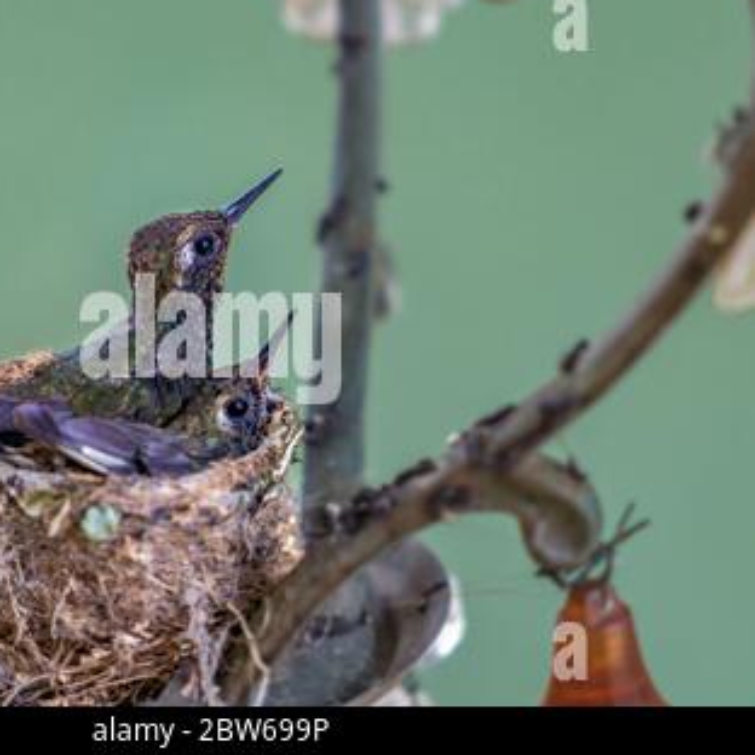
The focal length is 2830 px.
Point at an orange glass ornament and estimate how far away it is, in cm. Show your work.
Pixel: (598, 654)
Endpoints: (584, 584), (611, 705)
Size in the image = sqrt((611 - 584)**2 + (705 - 584)**2) = 124 px
Physical size ~ 1.6 cm
Distance from the camera = focal length * physical size / size in the image = 2830 * 1.6 / 124 = 36.5 cm
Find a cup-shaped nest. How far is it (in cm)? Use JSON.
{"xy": [100, 579], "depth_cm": 43.3}
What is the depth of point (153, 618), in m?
0.430
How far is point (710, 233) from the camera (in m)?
0.317
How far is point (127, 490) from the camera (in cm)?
43.9
